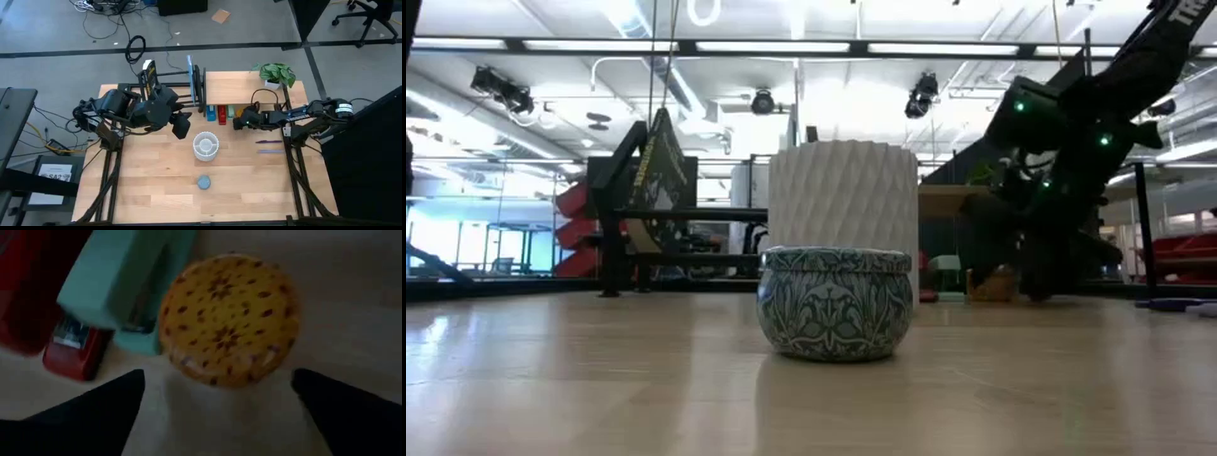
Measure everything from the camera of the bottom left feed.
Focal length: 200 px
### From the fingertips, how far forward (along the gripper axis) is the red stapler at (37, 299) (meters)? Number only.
0.009

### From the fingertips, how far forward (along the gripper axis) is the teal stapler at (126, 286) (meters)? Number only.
0.006

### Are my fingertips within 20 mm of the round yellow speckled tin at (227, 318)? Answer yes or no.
no

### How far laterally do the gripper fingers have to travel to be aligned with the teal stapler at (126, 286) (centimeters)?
4.7 to the left

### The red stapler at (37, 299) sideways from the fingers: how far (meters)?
0.095 to the left

